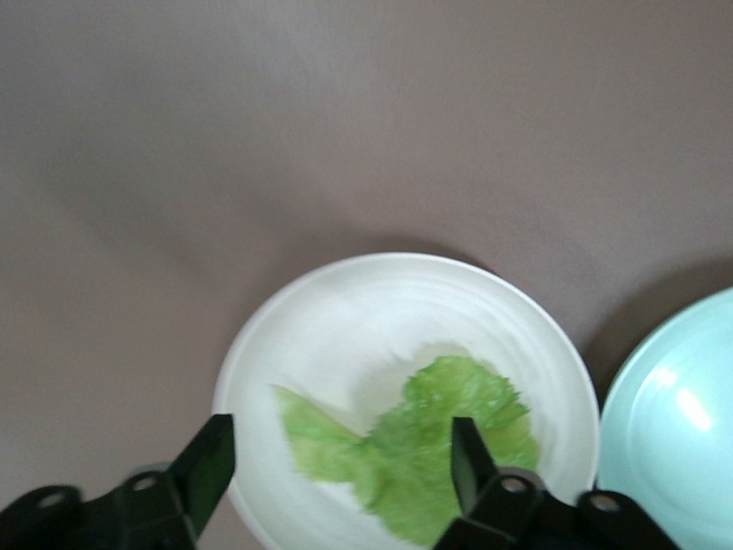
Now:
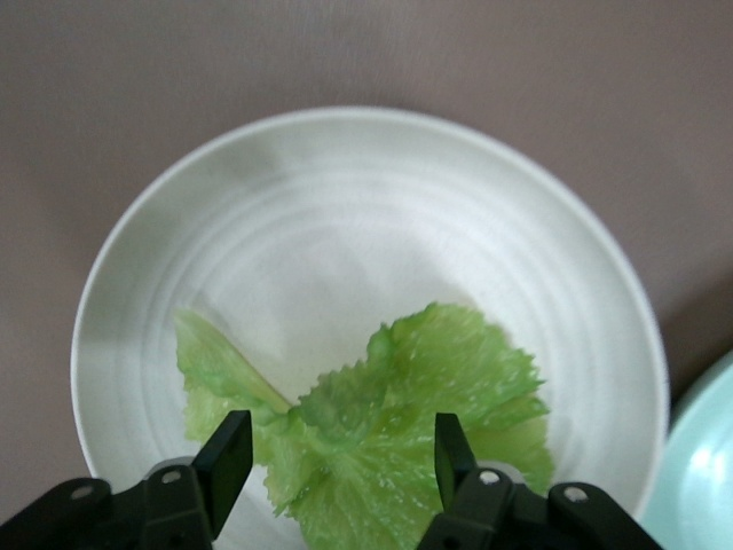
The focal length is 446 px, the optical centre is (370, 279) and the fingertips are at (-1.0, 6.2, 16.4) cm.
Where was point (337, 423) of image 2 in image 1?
[393, 444]
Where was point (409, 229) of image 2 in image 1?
[414, 311]
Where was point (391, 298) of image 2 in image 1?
[411, 356]
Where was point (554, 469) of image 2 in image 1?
[539, 448]
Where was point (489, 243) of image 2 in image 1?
[467, 311]
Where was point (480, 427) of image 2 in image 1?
[485, 430]
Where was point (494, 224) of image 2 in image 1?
[467, 298]
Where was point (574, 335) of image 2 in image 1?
[533, 358]
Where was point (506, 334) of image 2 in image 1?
[490, 364]
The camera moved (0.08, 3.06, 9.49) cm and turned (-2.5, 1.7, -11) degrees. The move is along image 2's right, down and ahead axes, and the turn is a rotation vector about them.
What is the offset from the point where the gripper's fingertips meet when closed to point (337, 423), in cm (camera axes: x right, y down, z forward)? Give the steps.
In image 1: (393, 444)
Lens distortion: small
With the camera's turn undone = (393, 444) rotated by (2.5, -1.7, 11) degrees = (350, 422)
Shift in x = 350 - 337 = 13 px
Pixels from centre = 350 - 370 = -20 px
Depth = (focal length * move right - pixels from centre * move ahead) / shift = (446 * 0.08 - (-20) * 9.49) / 13 = (35.68 - (-189.8)) / 13 = 225.48 / 13 = 17.3 cm
Right of the camera = (x - centre x) * depth / focal length = (337 - 370) * 17.3 / 446 = -1.3 cm
Down from the camera = (y - centre y) * depth / focal length = (423 - 279) * 17.3 / 446 = 5.6 cm
Offset = (right, down, depth) - fingertips = (-1.3, 5.6, 17.3) - (-1.0, 6.2, 16.4) = (-0.3, -0.6, 0.9) cm
Between the fingers? maybe
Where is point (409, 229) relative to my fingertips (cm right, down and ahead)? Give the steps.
In image 1: (414, 311)
Lens distortion: small
With the camera's turn undone = (414, 311) rotated by (2.5, -1.7, 11) degrees = (396, 298)
Shift in y = 298 - 229 = 69 px
Pixels from centre = 298 - 279 = 19 px
Depth = (focal length * move down - pixels from centre * move ahead) / shift = (446 * 3.06 - 19 * 9.49) / 69 = (1364.76 - 180.31) / 69 = 1184.45 / 69 = 17.2 cm
Right of the camera = (x - centre x) * depth / focal length = (409 - 370) * 17.2 / 446 = 1.5 cm
Down from the camera = (y - centre y) * depth / focal length = (229 - 279) * 17.2 / 446 = -1.9 cm
Offset = (right, down, depth) - fingertips = (1.5, -1.9, 17.2) - (-1.0, 6.2, 16.4) = (2.5, -8.1, 0.8) cm
Between the fingers? no
